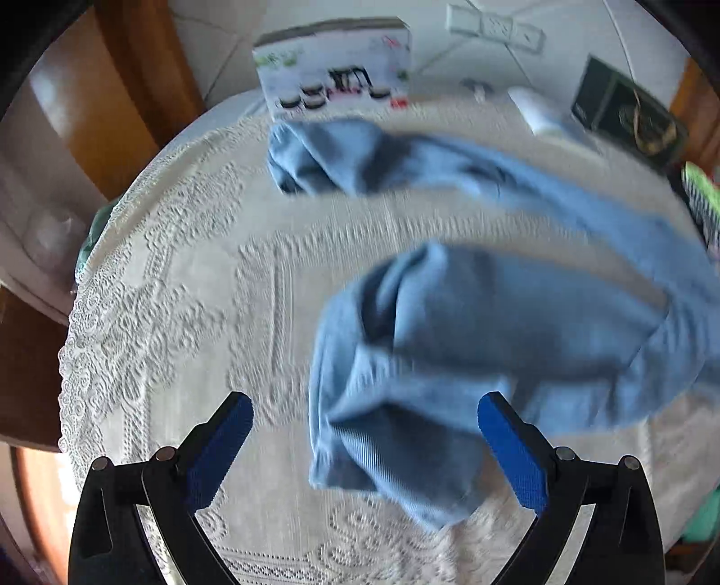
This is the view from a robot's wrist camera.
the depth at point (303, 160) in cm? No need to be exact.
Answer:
23 centimeters
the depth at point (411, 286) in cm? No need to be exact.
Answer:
20 centimeters
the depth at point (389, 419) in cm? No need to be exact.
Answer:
16 centimeters
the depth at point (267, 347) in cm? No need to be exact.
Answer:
20 centimeters
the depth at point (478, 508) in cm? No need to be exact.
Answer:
15 centimeters
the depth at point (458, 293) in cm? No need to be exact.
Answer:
19 centimeters
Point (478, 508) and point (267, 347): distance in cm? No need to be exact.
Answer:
20 centimeters
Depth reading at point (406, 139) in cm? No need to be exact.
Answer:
24 centimeters
